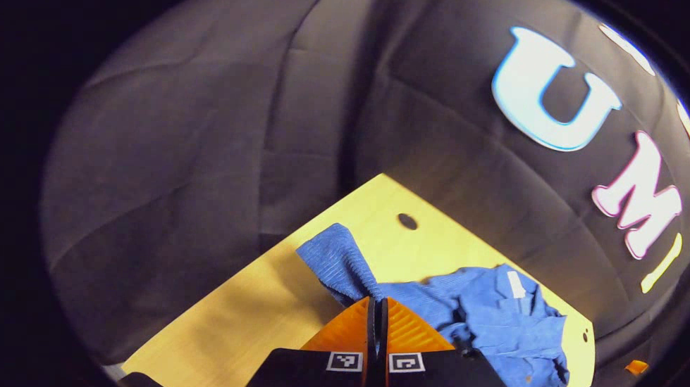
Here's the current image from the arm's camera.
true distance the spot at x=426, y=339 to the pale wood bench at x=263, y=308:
25.0 cm.
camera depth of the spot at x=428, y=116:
47.5 cm.
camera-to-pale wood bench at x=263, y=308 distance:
25.3 cm.
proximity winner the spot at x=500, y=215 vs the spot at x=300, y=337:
The spot at x=300, y=337.
